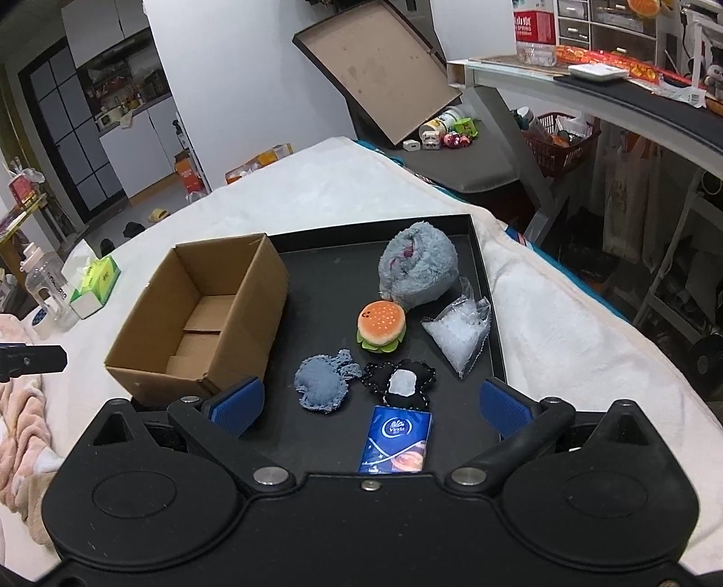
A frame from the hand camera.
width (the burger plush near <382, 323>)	5 centimeters.
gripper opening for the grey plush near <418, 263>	10 centimeters.
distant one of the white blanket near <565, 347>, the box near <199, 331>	The box.
